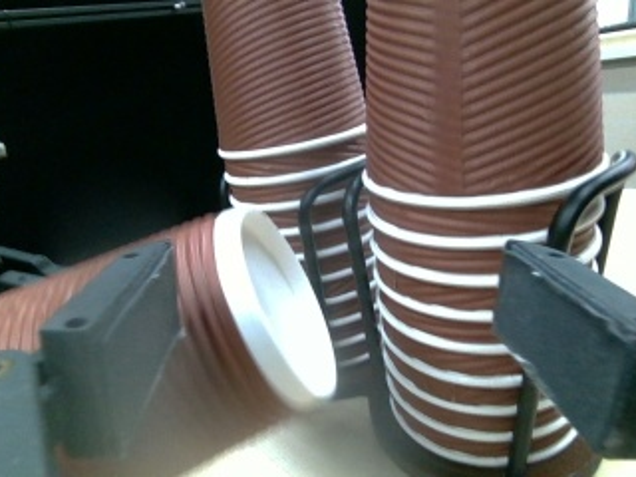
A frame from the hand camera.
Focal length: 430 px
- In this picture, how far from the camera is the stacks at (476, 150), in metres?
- 0.134m
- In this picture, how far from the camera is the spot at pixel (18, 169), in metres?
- 0.992m
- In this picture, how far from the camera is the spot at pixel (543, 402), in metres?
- 0.167m
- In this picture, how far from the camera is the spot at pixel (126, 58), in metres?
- 1.111m
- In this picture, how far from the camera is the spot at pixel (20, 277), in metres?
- 0.196m
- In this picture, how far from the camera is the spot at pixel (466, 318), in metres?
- 0.155m
